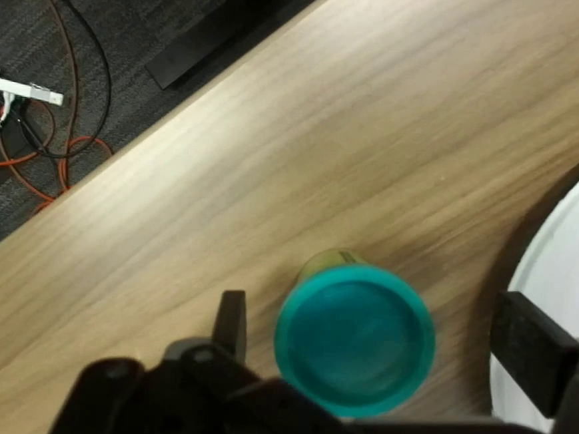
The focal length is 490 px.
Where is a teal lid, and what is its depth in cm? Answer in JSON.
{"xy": [354, 339], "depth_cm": 15.9}
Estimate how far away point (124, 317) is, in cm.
21.3
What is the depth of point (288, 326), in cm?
15.3
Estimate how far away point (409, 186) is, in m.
0.196
